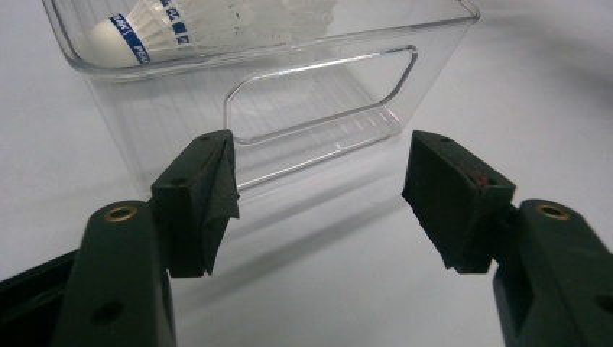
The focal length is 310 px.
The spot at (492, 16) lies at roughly 34.0 cm from the camera.
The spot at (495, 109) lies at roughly 23.7 cm from the camera.
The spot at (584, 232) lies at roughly 6.6 cm from the camera.
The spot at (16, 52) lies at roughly 17.2 cm from the camera.
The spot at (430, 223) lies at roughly 9.5 cm from the camera.
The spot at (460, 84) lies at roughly 24.7 cm from the camera.
